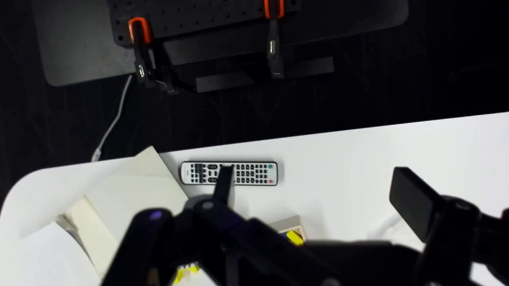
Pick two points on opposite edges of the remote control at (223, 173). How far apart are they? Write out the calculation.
Real size ≈ 20.4 cm
Edge pixels: (180, 173), (277, 173)
Size in the image = 277 − 180 = 97 px
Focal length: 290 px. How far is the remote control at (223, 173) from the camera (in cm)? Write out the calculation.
Distance from the camera = focal length × real size / size in the image = 290 × 20.4 / 97 = 61.0 cm
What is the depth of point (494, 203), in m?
0.560
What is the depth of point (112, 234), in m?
0.627
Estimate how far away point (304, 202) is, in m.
0.600
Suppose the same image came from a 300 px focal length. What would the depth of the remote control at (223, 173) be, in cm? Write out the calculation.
Distance from the camera = focal length × real size / size in the image = 300 × 20.4 / 97 = 63.1 cm
